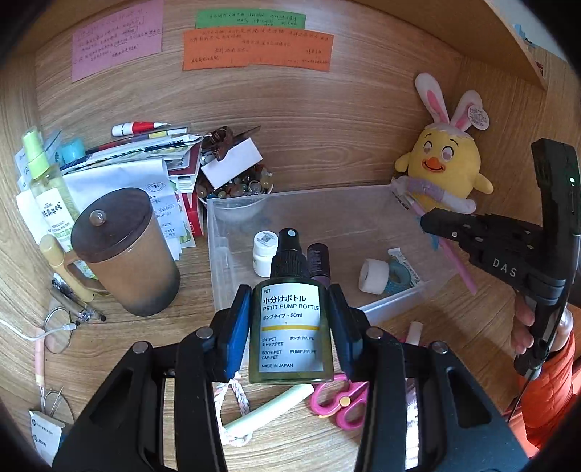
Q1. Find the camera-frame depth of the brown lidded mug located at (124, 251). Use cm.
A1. 13.7

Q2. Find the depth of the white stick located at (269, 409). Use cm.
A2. 14.1

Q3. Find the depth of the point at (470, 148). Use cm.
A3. 27.8

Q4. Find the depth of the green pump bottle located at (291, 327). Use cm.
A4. 8.8

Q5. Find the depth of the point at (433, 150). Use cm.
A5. 32.0

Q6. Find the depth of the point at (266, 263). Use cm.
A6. 23.5

